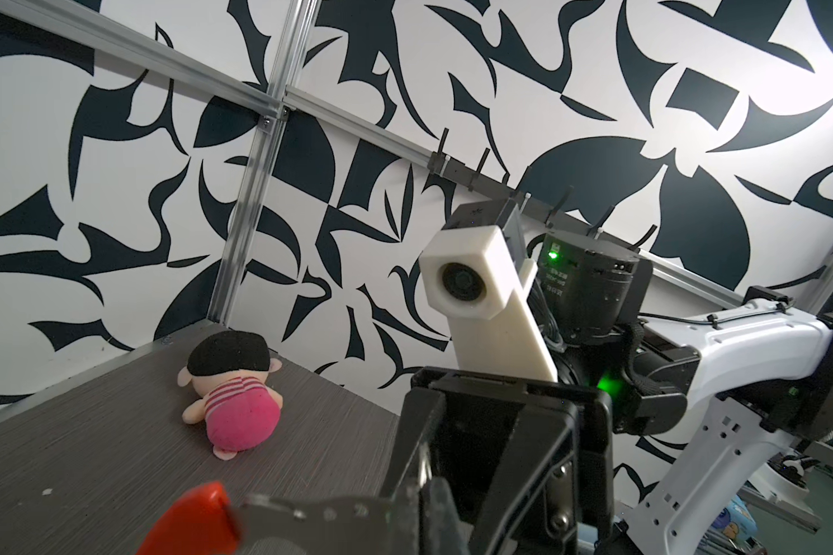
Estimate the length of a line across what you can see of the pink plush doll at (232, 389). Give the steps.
True size ~ 17.1 cm
Endpoints: (194, 348), (272, 432)
Apparent size = sqrt((272 - 194)**2 + (432 - 348)**2) = 115 px
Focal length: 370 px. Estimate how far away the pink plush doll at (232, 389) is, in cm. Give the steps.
Depth = focal length * true size / apparent size = 370 * 17.1 / 115 = 55.0 cm
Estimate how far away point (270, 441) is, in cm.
55.4
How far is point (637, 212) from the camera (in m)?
0.675
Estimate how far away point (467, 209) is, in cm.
17.1
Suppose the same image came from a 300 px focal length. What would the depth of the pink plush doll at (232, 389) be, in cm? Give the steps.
Depth = focal length * true size / apparent size = 300 * 17.1 / 115 = 44.6 cm
